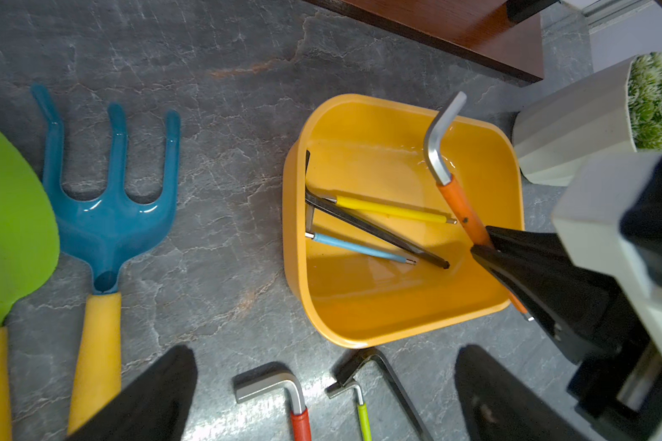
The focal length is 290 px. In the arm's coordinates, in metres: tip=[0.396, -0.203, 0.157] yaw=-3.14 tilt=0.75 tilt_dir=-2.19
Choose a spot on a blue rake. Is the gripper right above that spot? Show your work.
Blue rake: pixel (108, 212)
Going straight down, the gripper lands at: (234, 290)
Gap right in the picture ≈ -0.081 m
Gap up in the picture ≈ 0.052 m
Picture right, in the arm's axes = (cos(yaw), sin(yaw)) = (cos(-3.14), sin(-3.14)) = (-1.000, -0.002)
Picture up, in the arm's axes = (-sin(yaw), cos(yaw)) = (0.002, -1.000)
Move = gap right × picture right + gap up × picture up = -0.081 × (-1.000, -0.002) + 0.052 × (0.002, -1.000) = (0.081, -0.052) m
Target = tip + move = (0.396, -0.203) + (0.081, -0.052) = (0.477, -0.255) m
Distance to move = √(0.081² + (-0.052)²) = 0.096 m
Lined up (within 0.02 m)? 0.096 ≥ 0.02, so no
